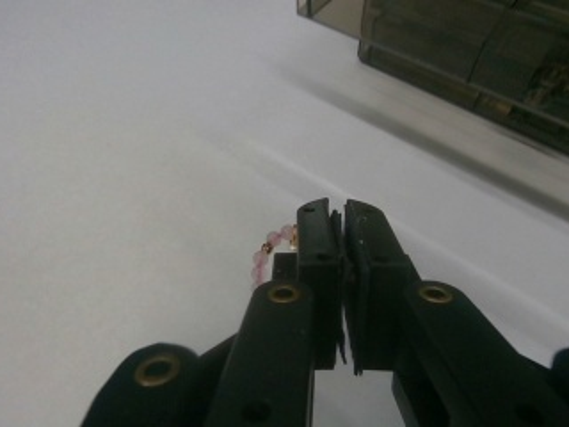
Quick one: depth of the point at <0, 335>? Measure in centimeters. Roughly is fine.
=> About 16 centimeters.
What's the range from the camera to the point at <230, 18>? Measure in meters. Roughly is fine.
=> Depth: 0.29 meters.
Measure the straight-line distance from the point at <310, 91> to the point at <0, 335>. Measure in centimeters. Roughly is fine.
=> About 20 centimeters, straight-line.
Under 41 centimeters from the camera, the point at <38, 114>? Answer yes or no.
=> Yes
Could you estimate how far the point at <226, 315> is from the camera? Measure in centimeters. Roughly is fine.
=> The point at <226, 315> sits about 16 centimeters away.
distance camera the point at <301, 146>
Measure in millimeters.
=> Depth: 214 millimeters.
